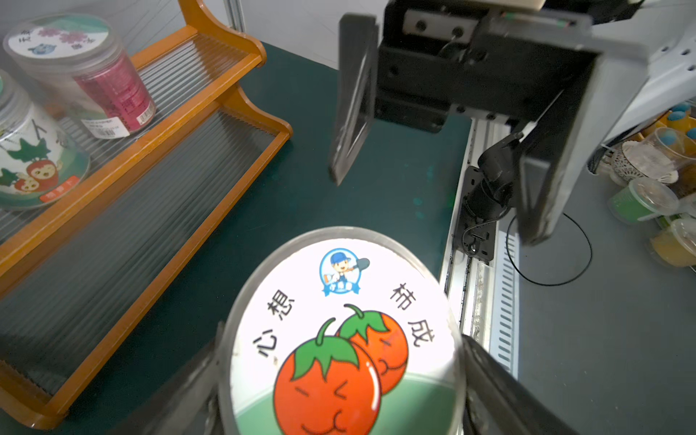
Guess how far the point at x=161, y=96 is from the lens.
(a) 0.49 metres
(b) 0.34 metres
(b)
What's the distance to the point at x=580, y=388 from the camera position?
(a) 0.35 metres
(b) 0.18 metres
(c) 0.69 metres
(a)
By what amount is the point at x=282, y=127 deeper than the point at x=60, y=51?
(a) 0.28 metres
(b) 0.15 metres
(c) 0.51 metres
(a)
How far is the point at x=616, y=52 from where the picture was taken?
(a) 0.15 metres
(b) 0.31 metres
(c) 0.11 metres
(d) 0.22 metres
(c)
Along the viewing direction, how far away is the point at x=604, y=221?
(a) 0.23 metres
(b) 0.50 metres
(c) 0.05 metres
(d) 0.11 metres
(b)
